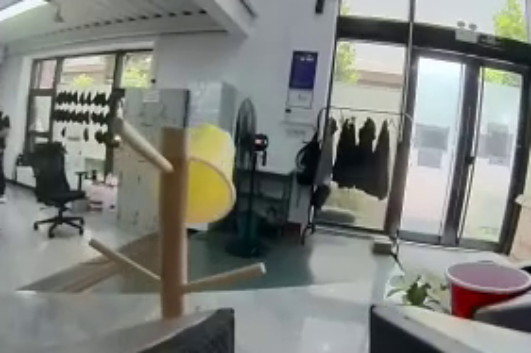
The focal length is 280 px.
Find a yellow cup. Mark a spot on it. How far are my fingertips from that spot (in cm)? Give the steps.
Where the fingertips would meet: at (321, 301), depth ≈ 11.0 cm
Yellow cup: at (212, 155), depth ≈ 23.5 cm
Ahead = object depth - fingertip depth = 23.5 - 11.0 = 12.5 cm
Right of the fingertips ≈ -8.4 cm
Down from the fingertips ≈ -6.6 cm
Distance = √(ahead² + right² + down²) = √(12.5² + (-8.4)² + (-6.6)²) = 16.4 cm
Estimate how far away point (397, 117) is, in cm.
328.7
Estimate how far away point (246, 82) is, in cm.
332.5
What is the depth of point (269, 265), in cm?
243.4
